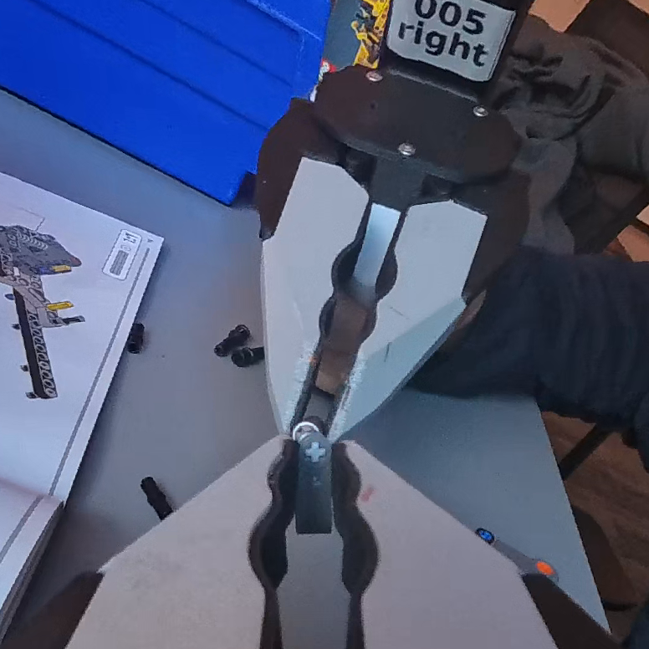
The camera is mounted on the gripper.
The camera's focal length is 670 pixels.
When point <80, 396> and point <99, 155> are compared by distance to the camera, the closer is point <80, 396>.
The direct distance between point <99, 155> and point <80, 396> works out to 21.9 cm.
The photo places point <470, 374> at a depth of 37.9 cm.
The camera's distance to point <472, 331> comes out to 37.1 cm.
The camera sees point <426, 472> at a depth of 30.9 cm.
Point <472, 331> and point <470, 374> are 2.4 cm apart.
